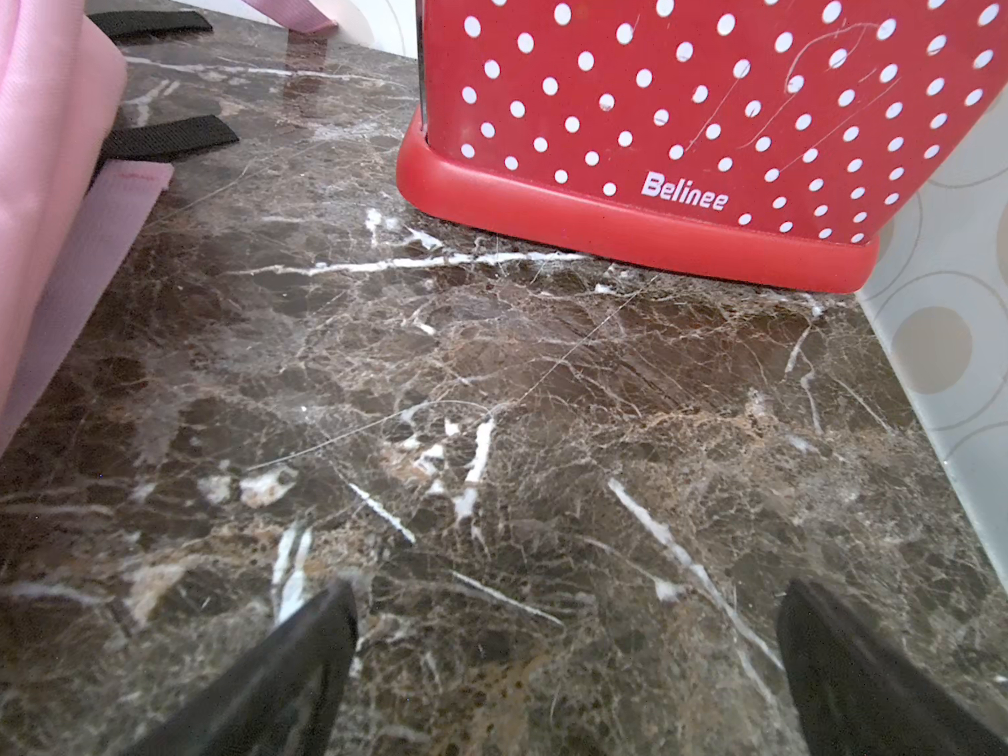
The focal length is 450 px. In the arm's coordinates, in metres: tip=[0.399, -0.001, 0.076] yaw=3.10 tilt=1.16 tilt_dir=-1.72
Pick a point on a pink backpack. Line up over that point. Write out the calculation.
Pink backpack: pixel (36, 254)
Where the gripper would land: (524, 655)
Error right in the picture: about -0.154 m
Error up in the picture: about 0.079 m
Picture right, in the arm's axes = (cos(yaw), sin(yaw)) = (cos(3.10), sin(3.10)) = (-0.999, 0.042)
Picture up, in the arm's axes = (-sin(yaw), cos(yaw)) = (-0.042, -0.999)
Move = error right * picture right + error up * picture up = -0.154 * (-0.999, 0.042) + 0.079 * (-0.042, -0.999) = (0.151, -0.085) m
Goal = tip + move = (0.399, -0.001) + (0.151, -0.085) = (0.550, -0.086) m
Length of the move = sqrt(0.151^2 + (-0.085)^2) = 0.173 m
Lined up before the move (within 0.02 m)? 0.173 >= 0.02, so no
